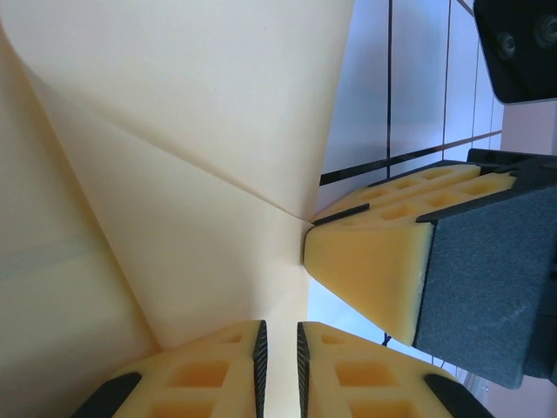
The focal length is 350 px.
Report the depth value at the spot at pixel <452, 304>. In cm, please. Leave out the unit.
9.0

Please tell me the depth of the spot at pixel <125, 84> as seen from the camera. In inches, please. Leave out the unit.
2.6

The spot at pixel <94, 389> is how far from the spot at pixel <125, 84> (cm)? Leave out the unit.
6.0

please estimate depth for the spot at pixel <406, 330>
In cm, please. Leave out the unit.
9.2

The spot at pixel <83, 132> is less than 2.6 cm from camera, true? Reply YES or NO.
NO

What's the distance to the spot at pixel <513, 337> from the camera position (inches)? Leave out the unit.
3.6

